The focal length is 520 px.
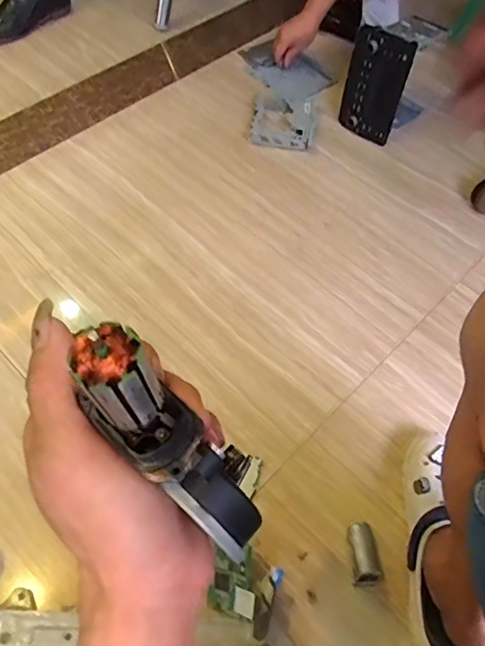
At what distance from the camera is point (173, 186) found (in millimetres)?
986

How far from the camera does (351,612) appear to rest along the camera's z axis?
0.64 meters

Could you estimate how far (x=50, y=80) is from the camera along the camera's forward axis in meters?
1.17

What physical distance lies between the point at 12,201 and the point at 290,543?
0.77 m

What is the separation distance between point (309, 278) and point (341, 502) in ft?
1.25

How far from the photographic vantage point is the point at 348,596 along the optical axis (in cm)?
65.3

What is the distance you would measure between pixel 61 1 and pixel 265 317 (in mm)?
967

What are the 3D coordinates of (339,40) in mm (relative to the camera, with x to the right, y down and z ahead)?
(224, -653, 1197)

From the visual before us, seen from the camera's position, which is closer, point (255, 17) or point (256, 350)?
point (256, 350)

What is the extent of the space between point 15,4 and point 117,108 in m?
0.37

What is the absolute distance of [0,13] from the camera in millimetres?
1181

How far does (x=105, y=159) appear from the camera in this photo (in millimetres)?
1039

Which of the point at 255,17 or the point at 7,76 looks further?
the point at 255,17

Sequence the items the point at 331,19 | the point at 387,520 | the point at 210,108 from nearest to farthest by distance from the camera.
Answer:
the point at 387,520, the point at 210,108, the point at 331,19

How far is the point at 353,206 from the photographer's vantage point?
0.97 metres

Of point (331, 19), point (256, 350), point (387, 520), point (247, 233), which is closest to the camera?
point (387, 520)

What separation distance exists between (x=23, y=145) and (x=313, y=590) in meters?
0.96

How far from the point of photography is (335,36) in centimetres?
120.7

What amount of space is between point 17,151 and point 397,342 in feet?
2.71

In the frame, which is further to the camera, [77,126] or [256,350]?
[77,126]

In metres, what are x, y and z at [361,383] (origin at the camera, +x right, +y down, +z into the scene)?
(0.187, 0.094, 0.812)

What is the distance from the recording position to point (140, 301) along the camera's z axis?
0.88 meters

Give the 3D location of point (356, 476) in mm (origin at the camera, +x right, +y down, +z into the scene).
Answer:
(161, 218, 731)
